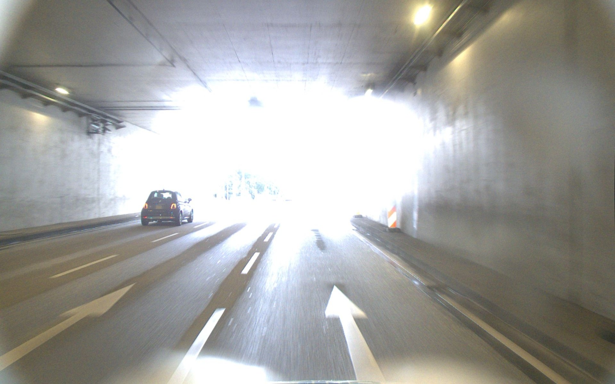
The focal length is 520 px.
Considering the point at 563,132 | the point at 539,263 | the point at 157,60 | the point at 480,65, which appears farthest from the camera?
the point at 157,60

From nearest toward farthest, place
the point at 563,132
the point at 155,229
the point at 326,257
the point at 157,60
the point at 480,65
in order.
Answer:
the point at 563,132, the point at 480,65, the point at 326,257, the point at 157,60, the point at 155,229

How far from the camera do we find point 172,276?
9.18 m

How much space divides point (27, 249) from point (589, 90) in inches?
512

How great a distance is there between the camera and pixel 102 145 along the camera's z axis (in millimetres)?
24334

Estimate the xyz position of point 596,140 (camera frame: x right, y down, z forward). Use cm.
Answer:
(329, -53, 598)

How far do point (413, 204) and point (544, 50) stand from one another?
349 inches

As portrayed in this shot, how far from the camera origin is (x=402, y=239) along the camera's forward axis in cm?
1404

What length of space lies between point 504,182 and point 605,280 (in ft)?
10.1

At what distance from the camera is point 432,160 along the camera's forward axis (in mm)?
13406

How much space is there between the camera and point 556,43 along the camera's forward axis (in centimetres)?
684

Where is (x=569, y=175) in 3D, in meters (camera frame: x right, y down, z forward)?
(3.30, -0.16, 6.64)

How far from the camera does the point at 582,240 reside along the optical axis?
6.34 metres

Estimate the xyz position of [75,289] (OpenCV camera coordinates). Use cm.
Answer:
(-366, 148, 799)

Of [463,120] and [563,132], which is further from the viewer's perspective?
[463,120]

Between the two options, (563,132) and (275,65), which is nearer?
(563,132)

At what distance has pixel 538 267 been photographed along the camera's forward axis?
743 centimetres

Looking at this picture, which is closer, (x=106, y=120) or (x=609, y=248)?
(x=609, y=248)

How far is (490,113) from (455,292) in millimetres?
3312

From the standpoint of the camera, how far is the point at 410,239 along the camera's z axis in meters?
13.9

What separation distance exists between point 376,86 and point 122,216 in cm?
1495

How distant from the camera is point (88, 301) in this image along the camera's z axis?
7.24 m

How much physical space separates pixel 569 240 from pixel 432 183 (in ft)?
22.6
